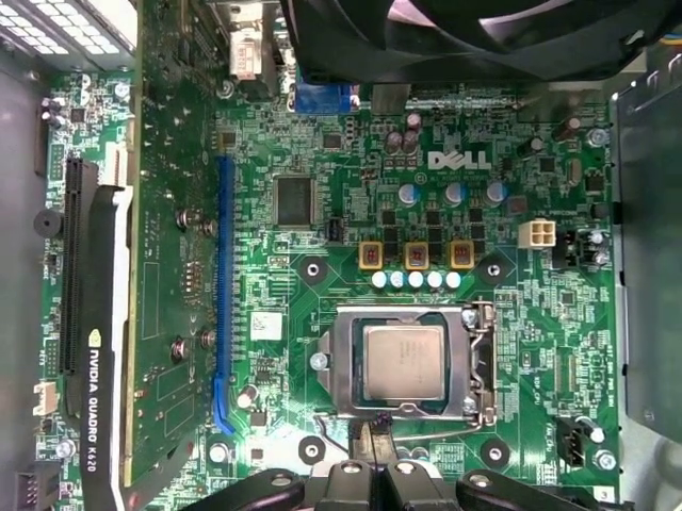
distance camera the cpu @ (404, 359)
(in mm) About 170 millimetres from the camera.
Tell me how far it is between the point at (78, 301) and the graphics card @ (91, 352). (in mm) I'd say 73 millimetres.
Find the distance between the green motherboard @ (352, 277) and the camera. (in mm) Maybe 177 millimetres.
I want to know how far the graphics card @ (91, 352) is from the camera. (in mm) Approximately 109 millimetres.
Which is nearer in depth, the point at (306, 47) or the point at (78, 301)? That would be the point at (306, 47).
